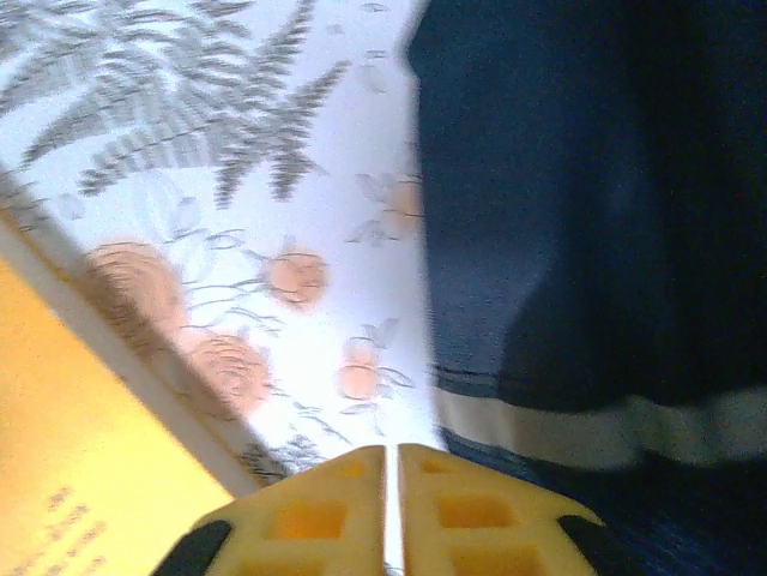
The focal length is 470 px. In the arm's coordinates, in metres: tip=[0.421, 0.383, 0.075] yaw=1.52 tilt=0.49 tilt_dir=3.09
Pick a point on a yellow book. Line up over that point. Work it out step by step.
Yellow book: pixel (102, 489)
Where the gripper would land: (391, 408)
Error right in the picture ≈ -0.084 m
Error up in the picture ≈ -0.019 m
Picture right, in the arm's axes = (cos(yaw), sin(yaw)) = (cos(1.52), sin(1.52)) = (0.051, 0.999)
Picture up, in the arm's axes = (-sin(yaw), cos(yaw)) = (-0.999, 0.051)
Move = error right × picture right + error up × picture up = -0.084 × (0.051, 0.999) + (-0.019) × (-0.999, 0.051) = (0.015, -0.085) m
New position = tip + move = (0.421, 0.383) + (0.015, -0.085) = (0.436, 0.298) m
Distance to move = √(0.015² + (-0.085)²) = 0.086 m
Lined up to begin with (within 0.02 m)? 0.086 ≥ 0.02, so no
